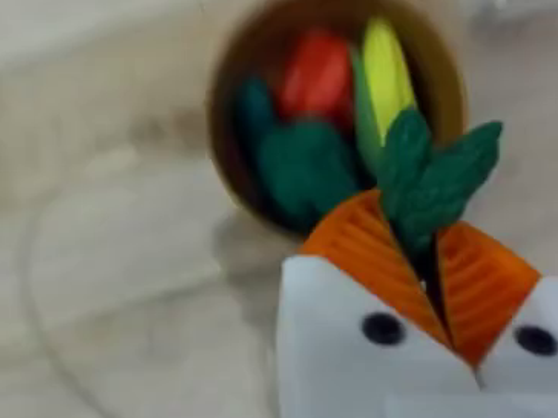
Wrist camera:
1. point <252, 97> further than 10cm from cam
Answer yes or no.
Yes
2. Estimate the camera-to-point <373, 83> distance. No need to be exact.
Estimated at 31cm.
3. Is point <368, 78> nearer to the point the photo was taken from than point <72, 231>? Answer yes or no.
Yes
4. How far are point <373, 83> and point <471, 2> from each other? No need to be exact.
~12cm
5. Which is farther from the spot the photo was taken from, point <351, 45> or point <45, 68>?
Point <45, 68> lies farther out.
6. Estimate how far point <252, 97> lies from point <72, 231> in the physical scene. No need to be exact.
My estimate is 17cm.
